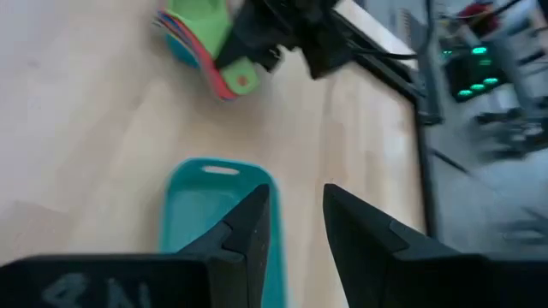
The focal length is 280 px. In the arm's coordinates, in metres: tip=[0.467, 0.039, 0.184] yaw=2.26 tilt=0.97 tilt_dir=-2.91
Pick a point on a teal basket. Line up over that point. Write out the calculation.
Teal basket: at (211, 182)
Spot straight below the gripper: (173, 252)
Offset right in the picture ~ 0.024 m
Offset up in the picture ~ 0.068 m
Picture right, in the arm's axes = (cos(yaw), sin(yaw)) = (cos(2.26), sin(2.26)) = (-0.636, 0.772)
Picture up, in the arm's axes = (-sin(yaw), cos(yaw)) = (-0.772, -0.636)
Move = offset right * picture right + offset up * picture up = 0.024 * (-0.636, 0.772) + 0.068 * (-0.772, -0.636) = (-0.068, -0.025) m
Target = tip + move = (0.467, 0.039) + (-0.068, -0.025) = (0.399, 0.014) m
Distance to move = sqrt((-0.068)**2 + (-0.025)**2) = 0.072 m
Lined up before moving (within 0.02 m)? 0.072 >= 0.02, so no
